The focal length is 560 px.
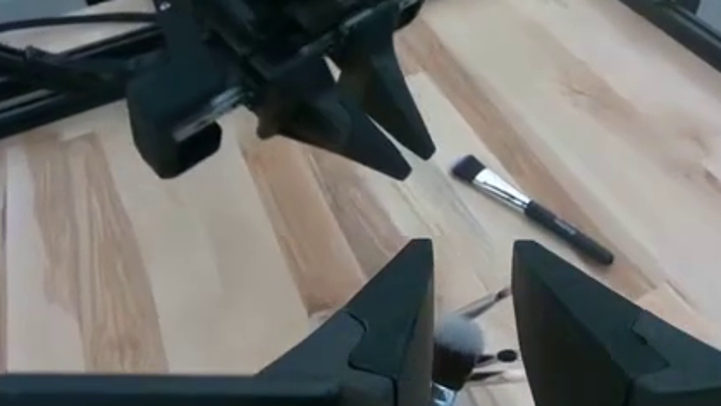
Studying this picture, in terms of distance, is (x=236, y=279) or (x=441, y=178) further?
(x=441, y=178)

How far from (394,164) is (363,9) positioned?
0.263 ft

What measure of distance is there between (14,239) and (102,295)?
3.68 inches

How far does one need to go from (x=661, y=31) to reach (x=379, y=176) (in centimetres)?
30.4

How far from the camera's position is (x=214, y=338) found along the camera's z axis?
35.7cm

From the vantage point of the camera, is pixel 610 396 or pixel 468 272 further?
pixel 468 272

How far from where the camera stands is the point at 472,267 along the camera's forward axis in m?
0.36

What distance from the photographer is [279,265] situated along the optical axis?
1.253ft

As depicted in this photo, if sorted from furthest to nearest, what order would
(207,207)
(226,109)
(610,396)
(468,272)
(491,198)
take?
(207,207), (491,198), (468,272), (226,109), (610,396)

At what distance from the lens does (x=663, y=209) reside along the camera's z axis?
367 mm

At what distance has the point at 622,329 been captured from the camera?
2.65 inches

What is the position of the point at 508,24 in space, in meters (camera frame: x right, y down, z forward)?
(0.141, -0.170, 0.511)

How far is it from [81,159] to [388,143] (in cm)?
30.5

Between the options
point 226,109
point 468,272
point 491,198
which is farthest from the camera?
point 491,198

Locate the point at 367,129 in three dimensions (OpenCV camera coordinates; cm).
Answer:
(0.4, -3.6, 27.0)

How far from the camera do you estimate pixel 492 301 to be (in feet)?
1.13

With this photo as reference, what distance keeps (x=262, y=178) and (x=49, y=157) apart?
0.18 metres

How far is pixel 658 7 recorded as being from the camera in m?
0.48

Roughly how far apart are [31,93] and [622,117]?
0.50 m

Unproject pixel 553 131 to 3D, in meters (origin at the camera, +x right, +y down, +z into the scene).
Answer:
(0.152, -0.056, 0.423)

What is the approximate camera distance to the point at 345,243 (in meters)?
0.39

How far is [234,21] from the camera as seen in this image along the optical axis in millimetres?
252

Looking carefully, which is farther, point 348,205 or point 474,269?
point 348,205
